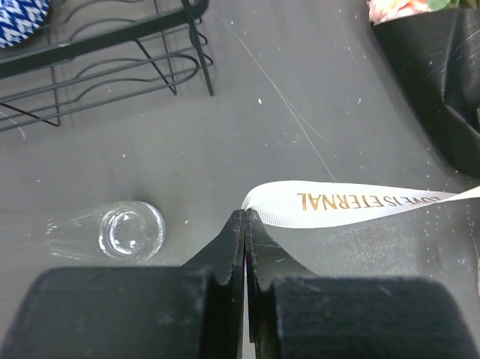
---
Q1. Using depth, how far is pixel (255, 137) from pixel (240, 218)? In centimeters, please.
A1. roughly 21.5 cm

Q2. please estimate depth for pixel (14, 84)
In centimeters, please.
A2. roughly 35.5 cm

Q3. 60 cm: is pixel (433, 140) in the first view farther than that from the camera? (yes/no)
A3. no

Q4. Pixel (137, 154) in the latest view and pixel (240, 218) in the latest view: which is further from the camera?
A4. pixel (137, 154) in the latest view

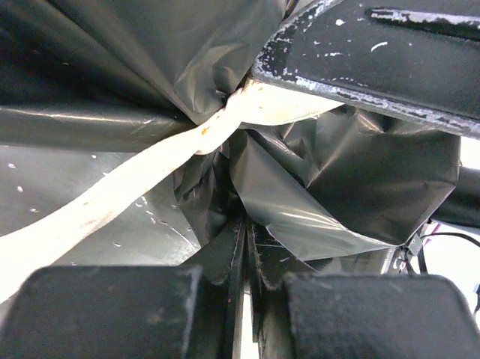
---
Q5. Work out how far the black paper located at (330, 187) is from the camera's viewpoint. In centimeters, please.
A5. roughly 15.0 cm

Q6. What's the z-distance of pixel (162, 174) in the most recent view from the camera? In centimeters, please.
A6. roughly 9.8 cm

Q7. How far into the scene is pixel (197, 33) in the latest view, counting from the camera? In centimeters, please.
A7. roughly 8.6 cm

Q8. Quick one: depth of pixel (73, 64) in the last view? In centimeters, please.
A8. roughly 9.0 cm

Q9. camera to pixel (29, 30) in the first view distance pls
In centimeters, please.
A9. roughly 33.4 cm

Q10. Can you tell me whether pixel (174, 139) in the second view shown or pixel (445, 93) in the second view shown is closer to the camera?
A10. pixel (445, 93) in the second view shown

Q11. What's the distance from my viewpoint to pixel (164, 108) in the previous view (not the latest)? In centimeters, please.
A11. roughly 34.3 cm

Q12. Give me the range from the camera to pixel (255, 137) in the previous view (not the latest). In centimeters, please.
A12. roughly 33.2 cm

